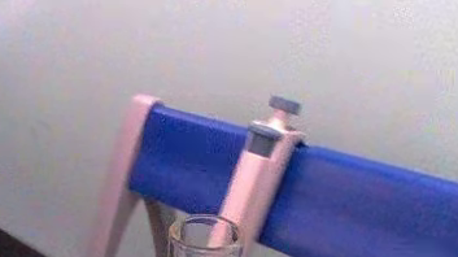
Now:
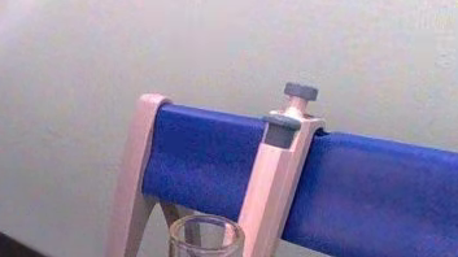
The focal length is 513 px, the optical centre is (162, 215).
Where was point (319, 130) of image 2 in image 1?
[300, 143]
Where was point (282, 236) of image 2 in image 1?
[259, 240]
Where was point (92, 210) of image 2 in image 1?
[77, 203]
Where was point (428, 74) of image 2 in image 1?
[402, 98]
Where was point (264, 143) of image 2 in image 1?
[247, 151]
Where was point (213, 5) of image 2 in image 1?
[208, 16]
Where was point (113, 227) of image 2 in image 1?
[98, 220]
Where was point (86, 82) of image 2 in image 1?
[80, 78]
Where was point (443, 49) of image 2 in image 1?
[416, 76]
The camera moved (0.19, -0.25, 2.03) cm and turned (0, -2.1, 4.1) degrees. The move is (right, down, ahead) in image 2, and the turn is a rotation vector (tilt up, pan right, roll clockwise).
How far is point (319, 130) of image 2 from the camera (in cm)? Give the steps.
Match in image 1: (300, 143)
Lens distortion: small
Corrected for the turn = (300, 143) rotated by (0, 2.1, -4.1) degrees = (315, 132)
Parallax in x = 315 - 319 = -4 px, too small to triangulate
Estimated depth ≈ 30.0 cm
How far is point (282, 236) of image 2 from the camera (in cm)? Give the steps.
Match in image 1: (259, 240)
Lens distortion: small
Corrected for the turn = (259, 240) rotated by (0, 2.1, -4.1) degrees = (280, 232)
Parallax in y = 232 - 236 = -4 px, too small to triangulate
Estimated depth ≈ 30.6 cm
